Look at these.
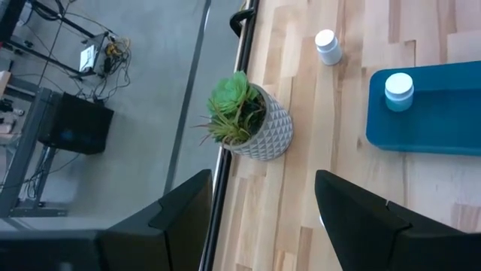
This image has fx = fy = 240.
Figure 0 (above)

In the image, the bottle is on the right.
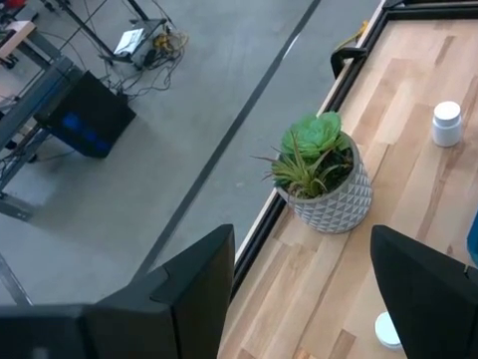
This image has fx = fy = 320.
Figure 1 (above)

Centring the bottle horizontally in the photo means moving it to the left.
